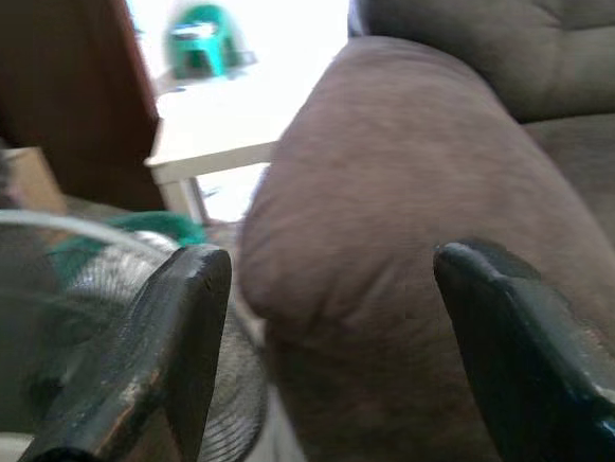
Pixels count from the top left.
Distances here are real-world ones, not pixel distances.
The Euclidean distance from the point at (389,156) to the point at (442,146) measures 4.4cm.
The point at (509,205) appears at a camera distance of 25.8cm.
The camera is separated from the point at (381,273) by 23.3cm.
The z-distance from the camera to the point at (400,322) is 23.6cm.
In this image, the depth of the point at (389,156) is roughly 28.4cm.
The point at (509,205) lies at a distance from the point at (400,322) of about 9.9cm.
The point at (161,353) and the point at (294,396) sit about 32.5cm from each other.
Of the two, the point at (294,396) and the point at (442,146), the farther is the point at (294,396).
